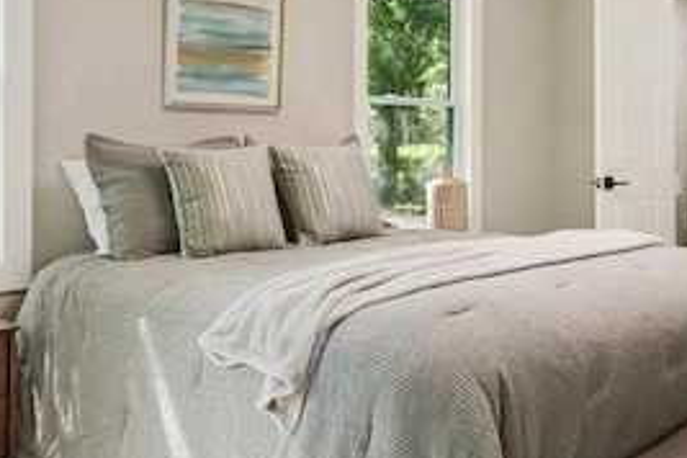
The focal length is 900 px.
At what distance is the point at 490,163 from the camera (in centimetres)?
515

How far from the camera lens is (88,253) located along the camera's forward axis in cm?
328

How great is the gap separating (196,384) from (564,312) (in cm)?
91

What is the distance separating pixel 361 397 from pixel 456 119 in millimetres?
3481

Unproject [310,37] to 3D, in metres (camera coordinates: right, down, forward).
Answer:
(-0.13, -0.87, 4.23)

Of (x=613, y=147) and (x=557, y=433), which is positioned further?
(x=613, y=147)

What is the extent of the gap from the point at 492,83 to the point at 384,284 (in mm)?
3334

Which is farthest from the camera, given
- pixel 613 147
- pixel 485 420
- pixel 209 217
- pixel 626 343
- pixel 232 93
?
pixel 613 147

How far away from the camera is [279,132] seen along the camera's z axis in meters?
4.12

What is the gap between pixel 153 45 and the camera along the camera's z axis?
369cm

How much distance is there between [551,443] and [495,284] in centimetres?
51

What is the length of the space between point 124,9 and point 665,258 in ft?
7.35

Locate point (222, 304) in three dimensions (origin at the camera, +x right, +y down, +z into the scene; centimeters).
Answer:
(-29, 19, 228)

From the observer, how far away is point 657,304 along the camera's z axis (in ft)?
7.01

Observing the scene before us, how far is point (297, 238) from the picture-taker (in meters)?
3.39

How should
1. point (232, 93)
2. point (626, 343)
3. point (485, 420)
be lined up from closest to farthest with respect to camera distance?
point (485, 420)
point (626, 343)
point (232, 93)

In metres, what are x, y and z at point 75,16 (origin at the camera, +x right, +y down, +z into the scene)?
(-0.95, -0.76, 3.49)

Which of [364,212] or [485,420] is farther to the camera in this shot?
[364,212]

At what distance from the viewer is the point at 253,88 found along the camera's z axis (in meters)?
4.00

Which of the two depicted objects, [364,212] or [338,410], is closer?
[338,410]

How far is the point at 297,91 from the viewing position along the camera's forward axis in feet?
13.7

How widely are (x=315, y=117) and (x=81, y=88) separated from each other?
3.67 ft

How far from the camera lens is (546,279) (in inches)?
87.9
